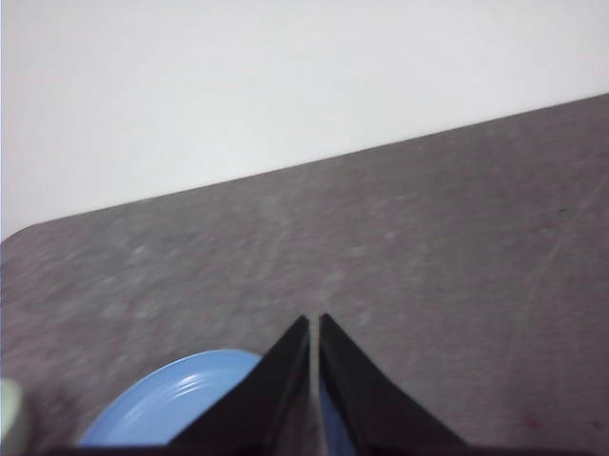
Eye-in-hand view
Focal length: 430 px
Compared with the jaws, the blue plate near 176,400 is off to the left.
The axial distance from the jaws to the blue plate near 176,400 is 0.207 meters.
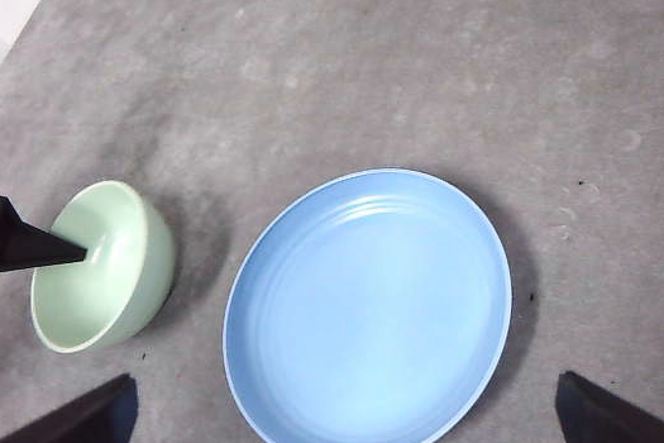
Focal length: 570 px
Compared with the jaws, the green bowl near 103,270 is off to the left.
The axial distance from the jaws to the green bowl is 0.359 meters.
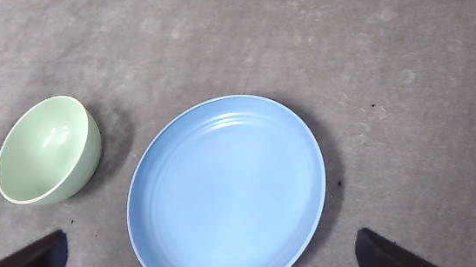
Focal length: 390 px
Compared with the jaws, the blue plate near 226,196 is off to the right.
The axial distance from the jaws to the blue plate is 0.232 meters.
